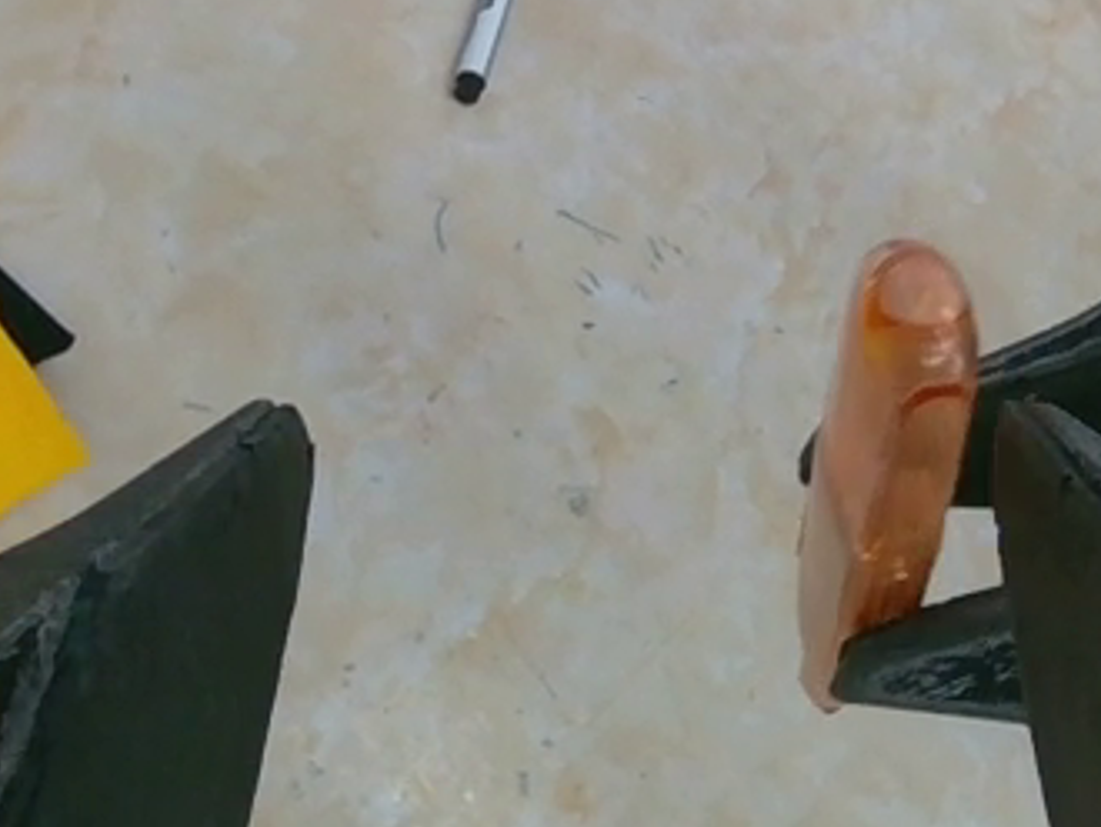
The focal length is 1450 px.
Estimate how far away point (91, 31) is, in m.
0.450
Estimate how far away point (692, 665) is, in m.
0.440
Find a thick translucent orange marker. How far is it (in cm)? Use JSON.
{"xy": [902, 388], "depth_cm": 14.7}
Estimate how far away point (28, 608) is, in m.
0.090
